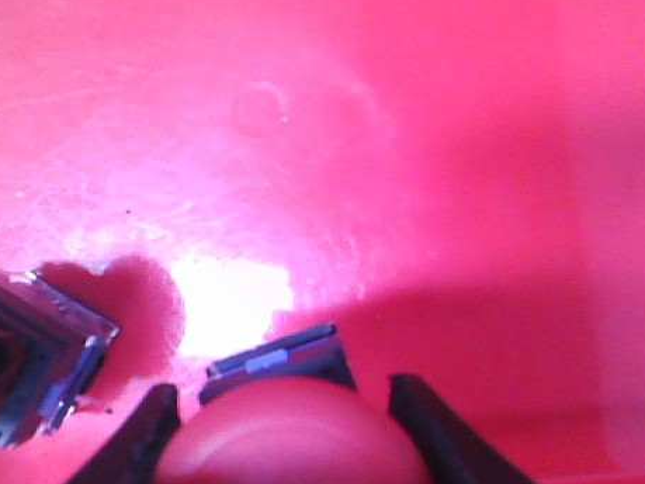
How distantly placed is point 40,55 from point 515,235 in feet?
0.461

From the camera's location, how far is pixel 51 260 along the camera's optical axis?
7.55 inches

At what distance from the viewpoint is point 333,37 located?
189mm

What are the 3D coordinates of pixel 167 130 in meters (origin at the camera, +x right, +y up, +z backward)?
(-0.043, 0.031, -0.191)

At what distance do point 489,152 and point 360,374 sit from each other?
0.228ft

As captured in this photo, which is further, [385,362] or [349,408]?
[385,362]

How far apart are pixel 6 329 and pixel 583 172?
0.495 feet

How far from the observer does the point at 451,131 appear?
0.619 feet

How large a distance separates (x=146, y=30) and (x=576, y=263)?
13.3 centimetres

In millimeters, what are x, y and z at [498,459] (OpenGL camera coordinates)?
(22, -27, -86)

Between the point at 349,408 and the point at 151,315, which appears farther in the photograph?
the point at 151,315

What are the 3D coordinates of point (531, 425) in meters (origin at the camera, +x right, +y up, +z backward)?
(0.055, -0.049, -0.186)

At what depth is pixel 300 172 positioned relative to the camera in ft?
0.622

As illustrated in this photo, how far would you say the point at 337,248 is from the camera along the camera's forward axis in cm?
18.9

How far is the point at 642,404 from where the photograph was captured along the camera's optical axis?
185mm

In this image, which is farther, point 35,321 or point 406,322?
point 406,322

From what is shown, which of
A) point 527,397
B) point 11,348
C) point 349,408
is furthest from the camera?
point 527,397

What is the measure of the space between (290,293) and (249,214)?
0.025 metres

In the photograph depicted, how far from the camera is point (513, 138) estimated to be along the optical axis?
18.8cm

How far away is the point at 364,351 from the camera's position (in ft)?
0.619

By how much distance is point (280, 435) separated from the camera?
0.085 metres

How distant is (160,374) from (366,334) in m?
0.058

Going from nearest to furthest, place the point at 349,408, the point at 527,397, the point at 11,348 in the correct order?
1. the point at 349,408
2. the point at 11,348
3. the point at 527,397
